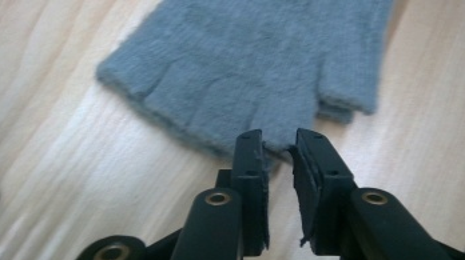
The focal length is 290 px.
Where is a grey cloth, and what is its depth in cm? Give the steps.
Position in the image: (229, 67)
Endpoints: (98, 78), (377, 78)
Apparent size = 377 - 98 = 279 px
Actual size: about 13.8 cm
Distance = focal length * actual size / apparent size = 290 * 13.8 / 279 = 14.3 cm
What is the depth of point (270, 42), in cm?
14.8
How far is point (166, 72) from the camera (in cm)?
13.8
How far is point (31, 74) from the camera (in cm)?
13.4
